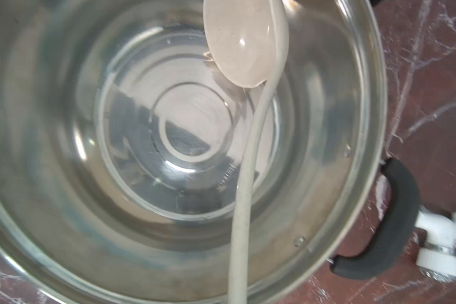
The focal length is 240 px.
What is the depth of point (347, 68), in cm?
17.4
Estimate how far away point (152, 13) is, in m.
0.22
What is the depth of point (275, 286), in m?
0.17
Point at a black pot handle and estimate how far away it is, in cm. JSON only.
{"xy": [361, 267], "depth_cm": 16.7}
